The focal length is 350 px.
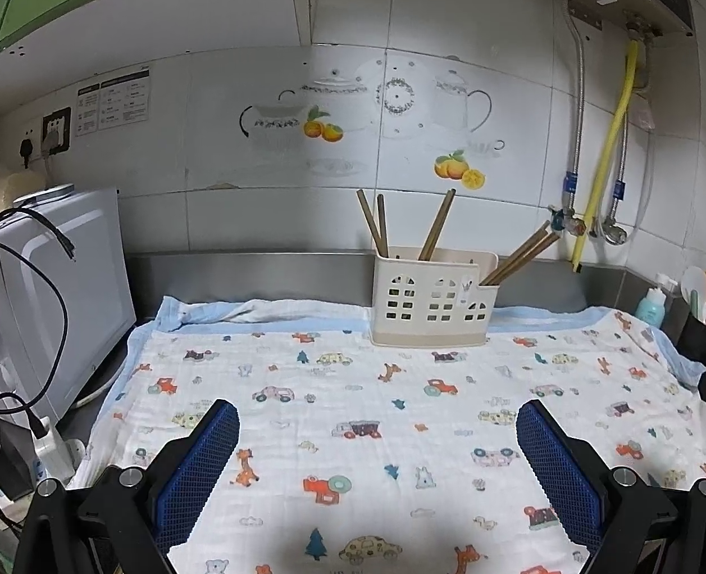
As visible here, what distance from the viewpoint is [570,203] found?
575mm

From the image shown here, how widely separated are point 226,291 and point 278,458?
1.143ft

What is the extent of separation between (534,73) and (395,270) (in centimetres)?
48.1

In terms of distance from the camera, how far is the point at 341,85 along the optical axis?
500 millimetres

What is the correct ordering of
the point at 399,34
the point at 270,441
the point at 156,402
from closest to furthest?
1. the point at 270,441
2. the point at 156,402
3. the point at 399,34

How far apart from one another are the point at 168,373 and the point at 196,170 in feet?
1.093

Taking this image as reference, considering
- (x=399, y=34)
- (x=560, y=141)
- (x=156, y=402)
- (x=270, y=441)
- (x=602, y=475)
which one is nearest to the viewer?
(x=602, y=475)

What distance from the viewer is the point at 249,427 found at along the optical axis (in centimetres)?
35.5

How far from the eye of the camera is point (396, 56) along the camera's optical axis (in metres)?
0.485

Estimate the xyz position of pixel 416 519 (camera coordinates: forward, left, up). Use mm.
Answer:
(256, -54, -208)

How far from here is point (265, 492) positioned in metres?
0.278

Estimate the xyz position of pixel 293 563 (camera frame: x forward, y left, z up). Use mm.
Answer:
(210, 53, -221)

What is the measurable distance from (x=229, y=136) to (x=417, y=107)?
0.315 m

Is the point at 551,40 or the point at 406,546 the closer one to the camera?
the point at 406,546

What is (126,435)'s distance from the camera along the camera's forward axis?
309 mm

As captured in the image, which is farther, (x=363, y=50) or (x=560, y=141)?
(x=560, y=141)

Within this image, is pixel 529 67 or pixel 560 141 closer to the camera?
pixel 529 67

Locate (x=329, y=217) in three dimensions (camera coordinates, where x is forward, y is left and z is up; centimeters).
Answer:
(58.6, 4.0, 11.9)

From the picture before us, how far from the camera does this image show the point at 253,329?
21.77 inches

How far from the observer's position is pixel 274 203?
56.8 cm

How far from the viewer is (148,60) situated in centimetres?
43.2

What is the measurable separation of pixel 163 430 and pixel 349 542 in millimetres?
242

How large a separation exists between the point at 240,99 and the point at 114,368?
46.6 centimetres
